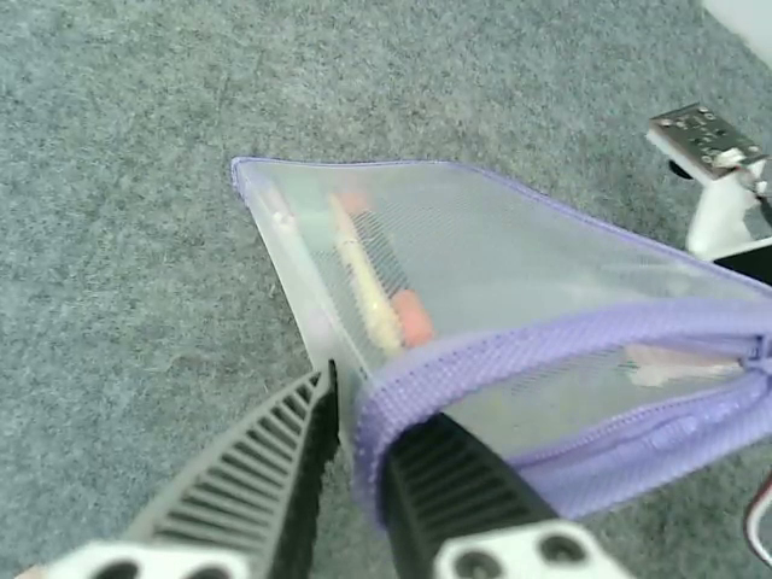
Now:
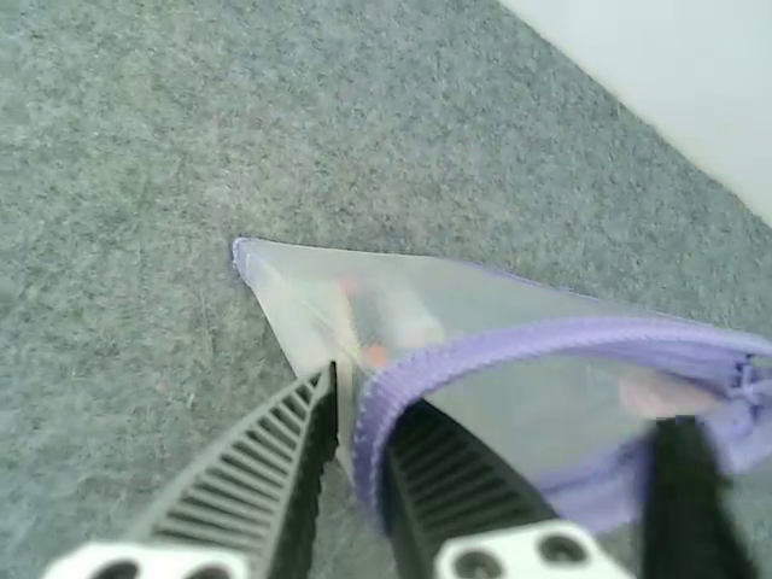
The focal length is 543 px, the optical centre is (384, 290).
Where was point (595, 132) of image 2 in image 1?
[676, 38]
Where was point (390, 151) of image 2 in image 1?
[463, 54]
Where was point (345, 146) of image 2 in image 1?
[418, 48]
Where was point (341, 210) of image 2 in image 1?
[414, 113]
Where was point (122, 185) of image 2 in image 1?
[204, 80]
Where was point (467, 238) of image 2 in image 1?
[539, 146]
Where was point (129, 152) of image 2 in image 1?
[210, 48]
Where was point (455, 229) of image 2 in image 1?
[527, 137]
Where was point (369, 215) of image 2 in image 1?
[441, 119]
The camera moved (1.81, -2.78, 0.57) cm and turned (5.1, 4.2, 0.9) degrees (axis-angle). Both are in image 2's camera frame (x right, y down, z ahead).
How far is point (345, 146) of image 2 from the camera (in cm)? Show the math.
Same point in image 1: (418, 48)
Lens distortion: small
Corrected for the turn = (418, 48) rotated by (-5.1, -4.2, -0.9) degrees = (374, 104)
Disparity in y = 104 − 146 = -42 px
Pixels from centre = 104 − 290 = -186 px
Depth = (focal length × move down − pixels from centre × move ahead) / disparity = (543 × (-2.78) − (-186) × 0.57) / (-42) = (-1509.54 − (-106.02)) / (-42) = -1403.52 / (-42) = 33.4 cm
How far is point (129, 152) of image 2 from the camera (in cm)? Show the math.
Same point in image 1: (210, 48)
Lens distortion: small
Corrected for the turn = (210, 48) rotated by (-5.1, -4.2, -0.9) degrees = (169, 101)
Disparity in y = 101 − 152 = -51 px
Pixels from centre = 101 − 290 = -189 px
Depth = (focal length × move down − pixels from centre × move ahead) / disparity = (543 × (-2.78) − (-189) × 0.57) / (-51) = (-1509.54 − (-107.73)) / (-51) = -1401.81 / (-51) = 27.5 cm
